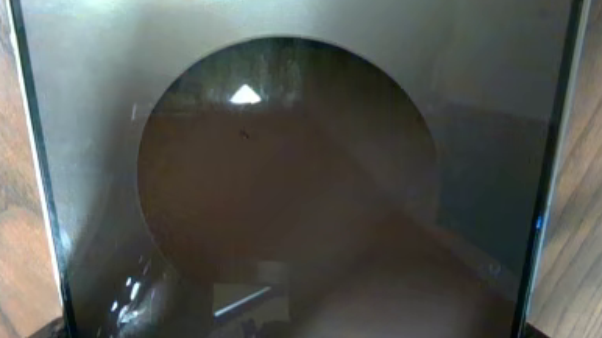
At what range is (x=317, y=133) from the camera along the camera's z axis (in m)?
0.080

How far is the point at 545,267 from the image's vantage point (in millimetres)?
291

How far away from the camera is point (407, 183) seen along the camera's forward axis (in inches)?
3.26

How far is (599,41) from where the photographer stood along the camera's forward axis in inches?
7.32

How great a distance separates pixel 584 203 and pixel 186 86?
242 mm

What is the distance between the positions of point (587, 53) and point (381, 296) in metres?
0.153

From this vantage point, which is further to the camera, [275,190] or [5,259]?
[5,259]

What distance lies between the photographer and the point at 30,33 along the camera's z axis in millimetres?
76

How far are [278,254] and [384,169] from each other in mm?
23

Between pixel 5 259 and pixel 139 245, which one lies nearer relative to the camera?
pixel 139 245

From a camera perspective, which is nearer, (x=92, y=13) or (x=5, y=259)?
(x=92, y=13)

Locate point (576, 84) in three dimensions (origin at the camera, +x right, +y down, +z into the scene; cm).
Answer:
(10.9, -3.3, 19.9)

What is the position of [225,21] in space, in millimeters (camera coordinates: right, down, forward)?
(-11, -22, 75)

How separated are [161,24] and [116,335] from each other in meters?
0.054

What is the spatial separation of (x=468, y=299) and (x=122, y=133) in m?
0.065

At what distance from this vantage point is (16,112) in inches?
6.41

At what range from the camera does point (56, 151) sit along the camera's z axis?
83mm

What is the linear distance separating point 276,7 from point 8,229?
0.171 metres

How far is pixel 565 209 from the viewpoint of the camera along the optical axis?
0.256 meters

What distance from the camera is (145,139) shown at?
0.081 meters

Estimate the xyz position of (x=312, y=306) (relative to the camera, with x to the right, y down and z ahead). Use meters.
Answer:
(0.002, 0.024, 0.089)
